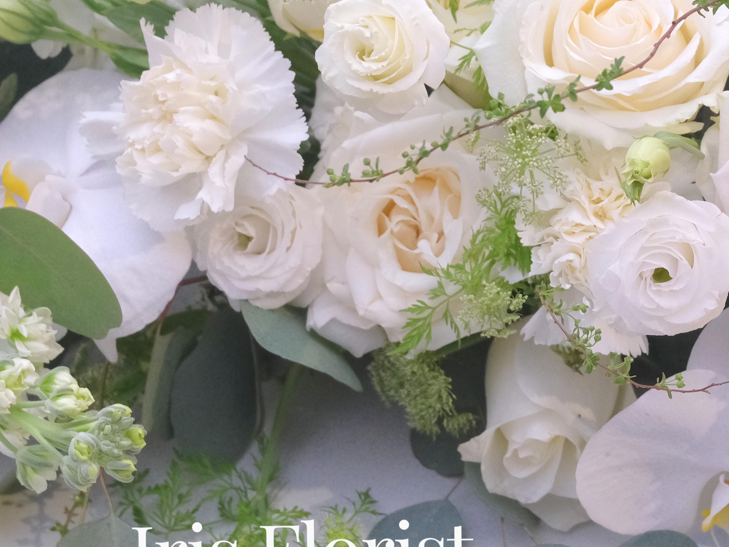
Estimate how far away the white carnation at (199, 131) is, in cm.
80.0
